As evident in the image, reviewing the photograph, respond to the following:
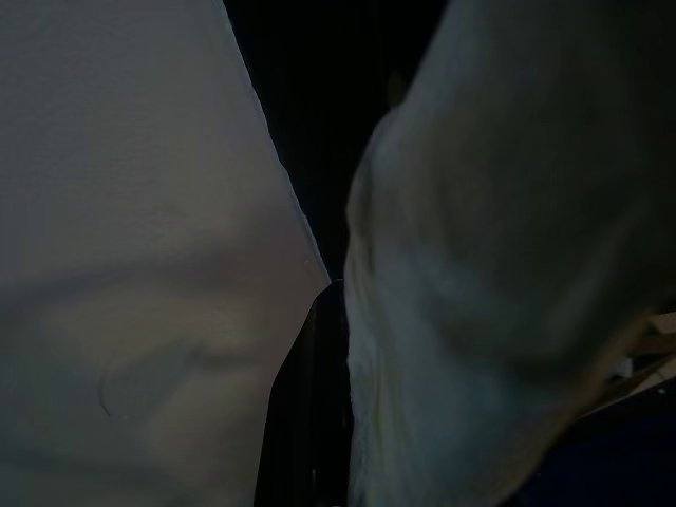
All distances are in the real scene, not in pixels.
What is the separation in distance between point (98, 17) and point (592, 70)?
0.118 metres

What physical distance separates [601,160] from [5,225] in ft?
0.511

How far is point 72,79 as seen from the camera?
0.114 metres

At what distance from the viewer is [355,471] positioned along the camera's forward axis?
6.6cm

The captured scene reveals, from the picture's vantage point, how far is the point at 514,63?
79 millimetres

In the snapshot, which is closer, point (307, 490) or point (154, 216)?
point (307, 490)

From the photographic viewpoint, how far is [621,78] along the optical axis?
0.078 m

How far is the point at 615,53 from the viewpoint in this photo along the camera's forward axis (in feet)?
0.252

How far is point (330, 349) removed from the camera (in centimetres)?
7.4

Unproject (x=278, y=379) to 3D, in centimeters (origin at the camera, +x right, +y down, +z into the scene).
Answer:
(-1.1, 2.2, 7.5)

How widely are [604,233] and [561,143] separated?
1.9cm

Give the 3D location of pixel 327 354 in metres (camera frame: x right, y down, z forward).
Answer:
(-0.002, 0.017, 0.074)

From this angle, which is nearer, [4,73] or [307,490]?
[307,490]

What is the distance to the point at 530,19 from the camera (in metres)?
0.078

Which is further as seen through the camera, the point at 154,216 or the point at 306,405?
the point at 154,216

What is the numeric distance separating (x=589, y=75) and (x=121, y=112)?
0.117m

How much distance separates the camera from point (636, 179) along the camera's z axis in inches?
3.17

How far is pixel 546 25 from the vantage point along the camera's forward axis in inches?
3.04

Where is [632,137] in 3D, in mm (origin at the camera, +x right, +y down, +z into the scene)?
(54, -21, 79)
